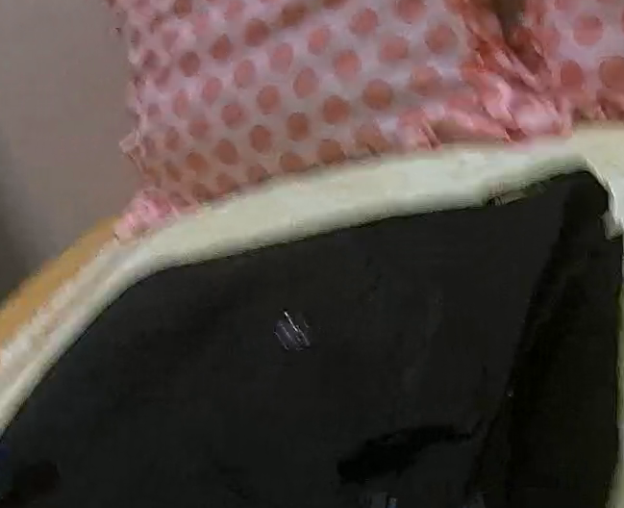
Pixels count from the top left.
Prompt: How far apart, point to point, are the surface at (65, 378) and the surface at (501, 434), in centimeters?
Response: Around 27.1 centimeters.

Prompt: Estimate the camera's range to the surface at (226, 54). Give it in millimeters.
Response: Around 586 millimeters.

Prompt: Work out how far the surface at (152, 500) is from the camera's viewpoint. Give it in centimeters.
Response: Around 19.3 centimeters.

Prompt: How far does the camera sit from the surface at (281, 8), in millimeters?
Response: Around 547 millimeters.

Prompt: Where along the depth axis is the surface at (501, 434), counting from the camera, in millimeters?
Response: Around 136 millimeters.

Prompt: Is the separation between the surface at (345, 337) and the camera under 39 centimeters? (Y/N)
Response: Y.

